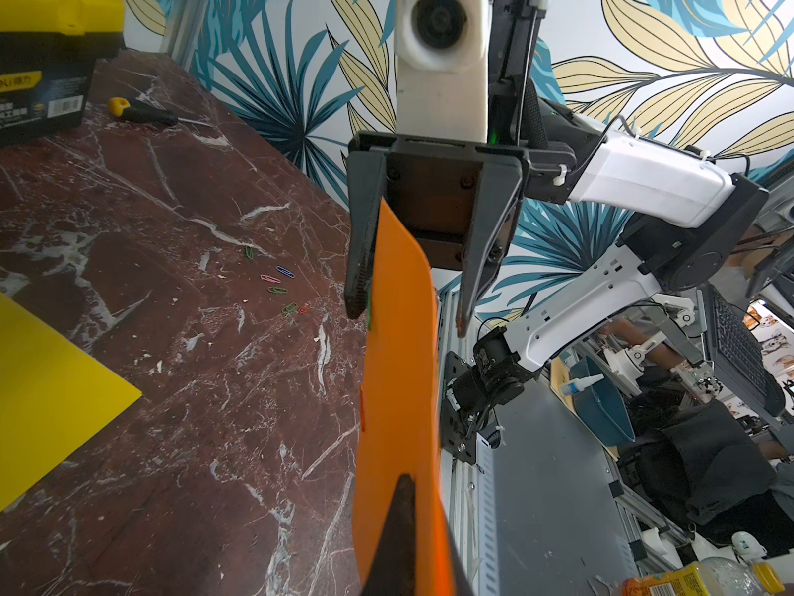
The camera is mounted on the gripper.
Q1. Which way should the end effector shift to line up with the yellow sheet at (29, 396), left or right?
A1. left

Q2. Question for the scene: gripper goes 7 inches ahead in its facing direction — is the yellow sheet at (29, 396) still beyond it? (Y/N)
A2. N

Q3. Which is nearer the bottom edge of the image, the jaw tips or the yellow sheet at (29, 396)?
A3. the jaw tips

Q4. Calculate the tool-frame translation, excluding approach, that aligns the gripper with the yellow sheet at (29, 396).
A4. left by 11.2 inches, down by 3.3 inches

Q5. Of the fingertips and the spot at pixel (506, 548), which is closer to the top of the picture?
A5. the fingertips

